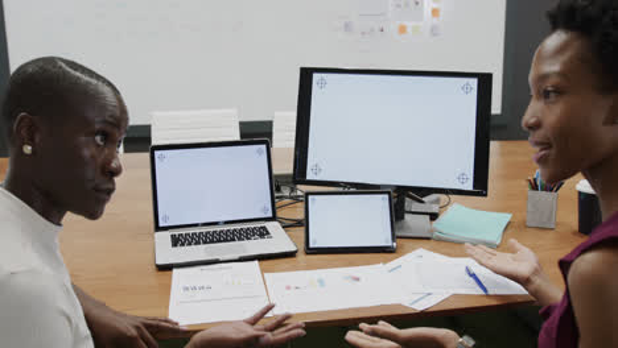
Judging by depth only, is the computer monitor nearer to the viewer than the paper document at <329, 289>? No
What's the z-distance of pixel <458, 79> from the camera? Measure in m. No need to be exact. Approximately 2.3 m
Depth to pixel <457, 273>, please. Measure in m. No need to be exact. Approximately 2.1 m
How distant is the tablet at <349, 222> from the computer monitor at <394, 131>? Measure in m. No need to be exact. Approximately 0.3 m
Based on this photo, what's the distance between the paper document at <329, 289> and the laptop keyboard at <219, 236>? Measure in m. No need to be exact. Approximately 0.4 m
